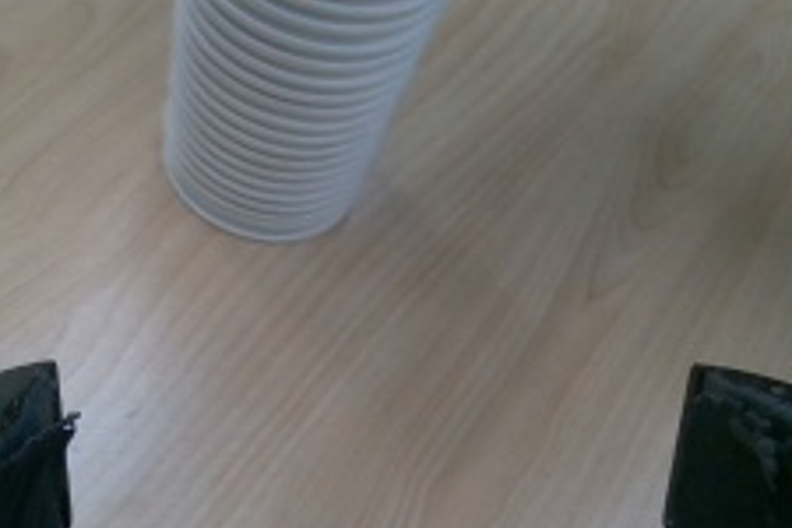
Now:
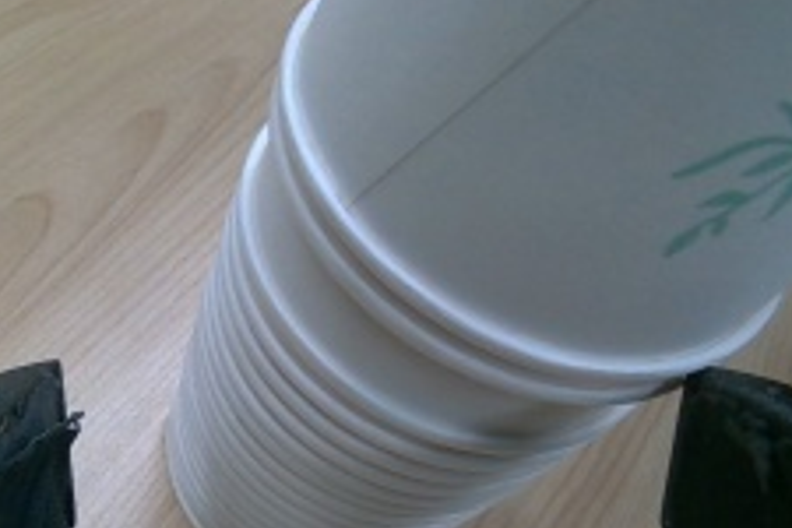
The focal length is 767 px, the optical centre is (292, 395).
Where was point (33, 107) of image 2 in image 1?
out of view
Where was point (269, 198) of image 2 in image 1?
out of view
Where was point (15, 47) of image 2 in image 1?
out of view
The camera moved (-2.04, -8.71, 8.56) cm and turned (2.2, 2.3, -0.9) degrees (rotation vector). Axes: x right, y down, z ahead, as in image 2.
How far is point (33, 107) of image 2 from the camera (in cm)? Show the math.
In image 1: out of view, so can't triangulate
Depth by eye: about 22.4 cm
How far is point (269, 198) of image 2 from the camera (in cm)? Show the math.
In image 1: out of view, so can't triangulate
Depth by eye: about 9.2 cm
